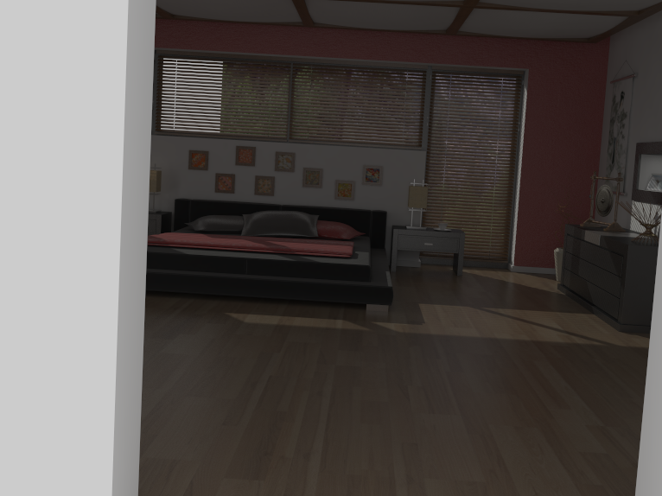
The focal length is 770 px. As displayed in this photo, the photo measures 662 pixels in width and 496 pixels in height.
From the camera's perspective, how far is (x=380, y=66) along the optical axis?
8017 millimetres

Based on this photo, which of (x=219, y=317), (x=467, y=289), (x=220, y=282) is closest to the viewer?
(x=219, y=317)

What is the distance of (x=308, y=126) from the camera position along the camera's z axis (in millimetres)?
8083

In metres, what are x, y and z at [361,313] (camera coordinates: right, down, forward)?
(0.22, 0.46, 5.44)

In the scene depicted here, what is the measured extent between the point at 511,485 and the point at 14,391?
1713 mm

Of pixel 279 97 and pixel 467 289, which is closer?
pixel 467 289

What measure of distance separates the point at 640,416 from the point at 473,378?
833mm

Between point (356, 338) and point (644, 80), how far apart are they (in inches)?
151

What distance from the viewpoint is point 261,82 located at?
8.07 metres

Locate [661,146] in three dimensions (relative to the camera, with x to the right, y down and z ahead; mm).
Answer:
(2681, -823, 6122)

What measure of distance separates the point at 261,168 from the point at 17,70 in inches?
249

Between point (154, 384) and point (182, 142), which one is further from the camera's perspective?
point (182, 142)

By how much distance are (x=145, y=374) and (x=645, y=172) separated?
15.9 ft

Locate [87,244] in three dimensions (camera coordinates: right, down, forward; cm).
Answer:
(-51, -1, 163)

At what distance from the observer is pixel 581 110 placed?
7769 mm

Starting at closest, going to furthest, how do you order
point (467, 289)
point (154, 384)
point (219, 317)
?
point (154, 384)
point (219, 317)
point (467, 289)

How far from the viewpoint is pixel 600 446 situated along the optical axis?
121 inches

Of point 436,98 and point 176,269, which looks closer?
point 176,269

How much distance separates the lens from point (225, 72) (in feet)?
26.7

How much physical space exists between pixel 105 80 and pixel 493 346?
3516mm

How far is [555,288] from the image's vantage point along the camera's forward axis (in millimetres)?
7051

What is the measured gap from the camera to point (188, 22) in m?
7.86

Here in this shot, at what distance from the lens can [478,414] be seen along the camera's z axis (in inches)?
134
